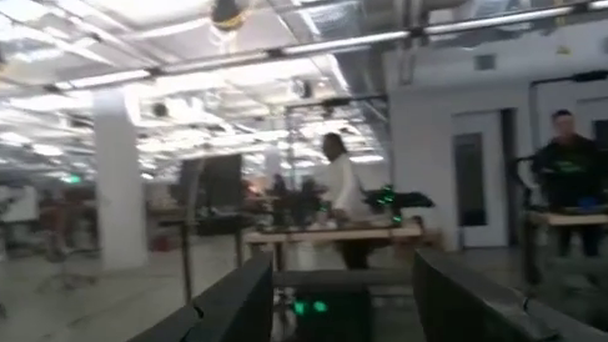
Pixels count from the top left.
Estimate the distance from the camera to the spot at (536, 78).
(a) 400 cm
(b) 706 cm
(a)
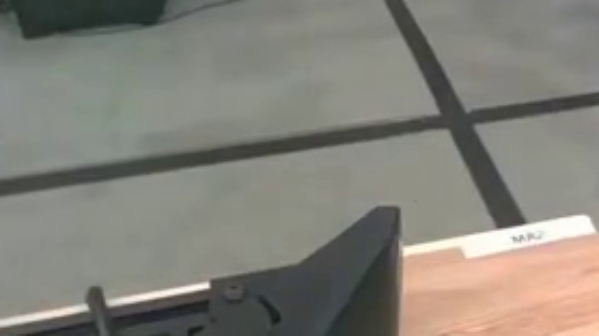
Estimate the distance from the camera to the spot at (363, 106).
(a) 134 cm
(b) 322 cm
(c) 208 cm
(c)
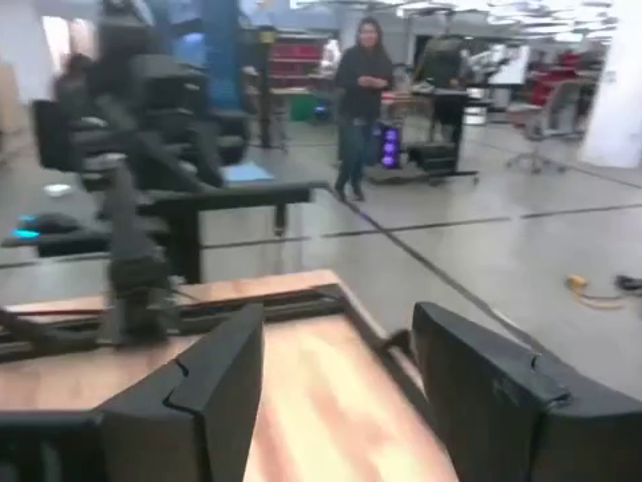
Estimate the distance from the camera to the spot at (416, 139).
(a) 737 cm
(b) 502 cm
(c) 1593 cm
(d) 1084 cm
(b)
